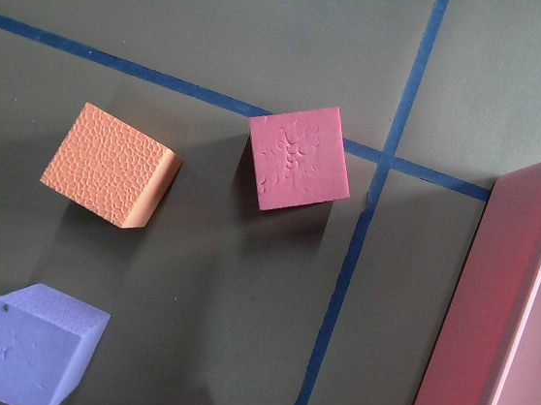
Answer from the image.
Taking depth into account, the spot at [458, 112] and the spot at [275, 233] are 17.4 cm apart.
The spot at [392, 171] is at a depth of 35.4 cm.
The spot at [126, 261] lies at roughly 34.6 cm from the camera.
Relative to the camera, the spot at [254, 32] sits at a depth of 35.4 cm.
